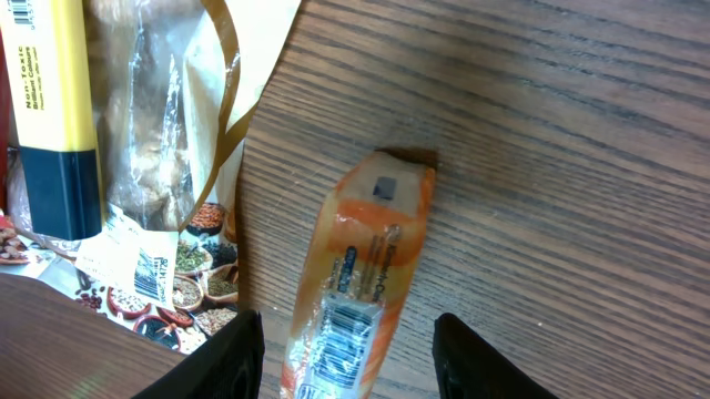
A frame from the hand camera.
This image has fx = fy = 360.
After the wrist spins the camera half a turn around its viewing axis, where would the orange packet near column 371, row 226 be relative to the yellow marker near column 40, row 22: right or left? Format: JSON
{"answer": "left"}
Which direction, right or left as seen by the camera, moves the yellow marker near column 40, row 22 horizontally farther from the orange packet near column 371, row 226? Format: JSON
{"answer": "left"}
